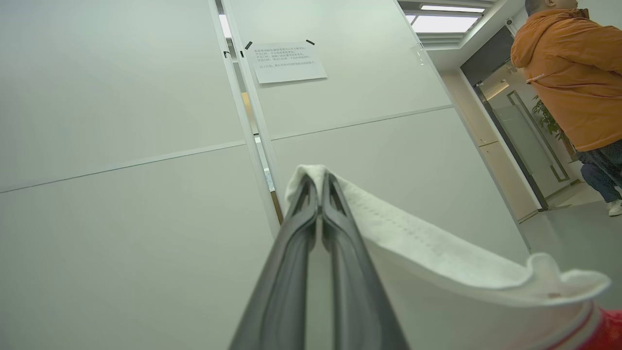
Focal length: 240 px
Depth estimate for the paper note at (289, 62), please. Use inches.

41.4 in

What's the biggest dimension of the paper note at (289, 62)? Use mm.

334 mm

